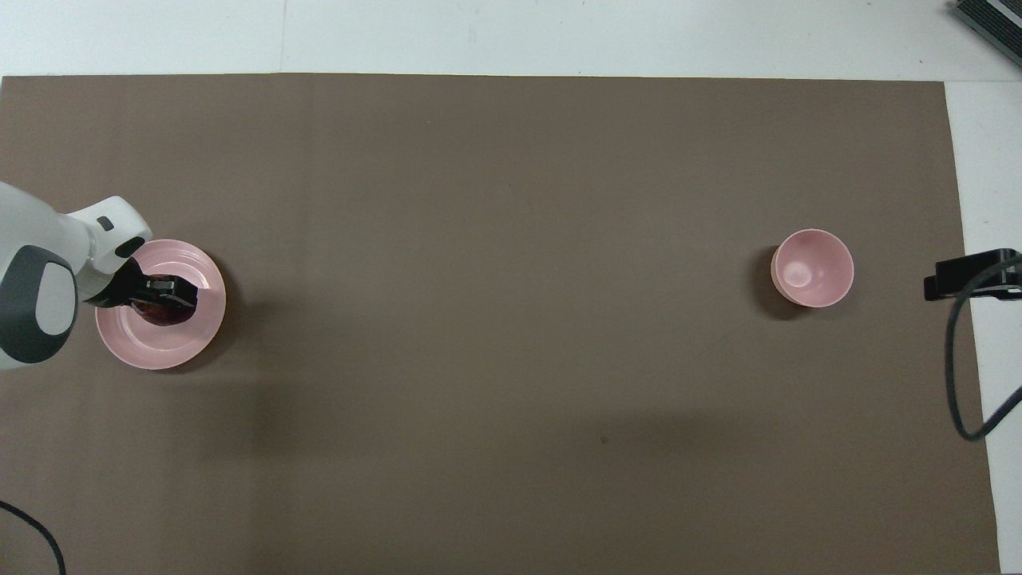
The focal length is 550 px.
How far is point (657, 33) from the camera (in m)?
0.949
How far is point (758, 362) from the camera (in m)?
0.863
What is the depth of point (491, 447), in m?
0.849
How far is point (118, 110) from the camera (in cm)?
92.4
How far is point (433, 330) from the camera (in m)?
0.867
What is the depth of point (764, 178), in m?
0.906
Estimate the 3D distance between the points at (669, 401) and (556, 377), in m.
0.182
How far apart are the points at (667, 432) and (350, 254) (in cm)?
57.7
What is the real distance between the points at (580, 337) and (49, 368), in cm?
83.1
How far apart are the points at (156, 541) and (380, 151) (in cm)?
68.7
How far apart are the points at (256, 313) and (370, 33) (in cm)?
50.8
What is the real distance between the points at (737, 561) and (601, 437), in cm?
27.2
